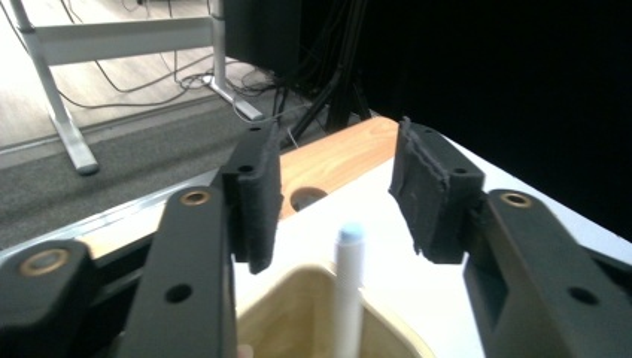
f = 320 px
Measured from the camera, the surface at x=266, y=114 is 1711 millimeters away.
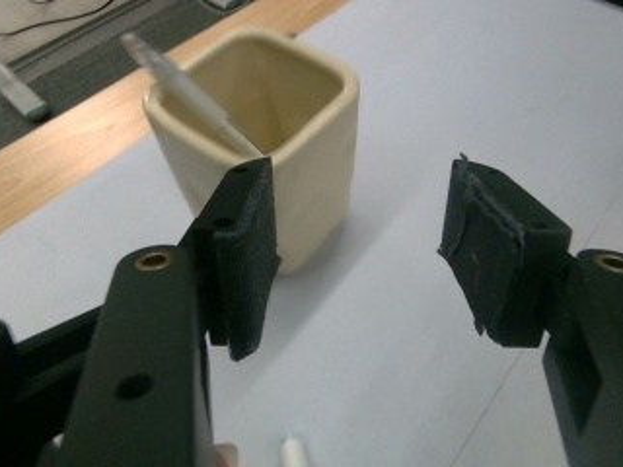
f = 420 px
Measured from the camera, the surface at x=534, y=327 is 88 millimeters away.
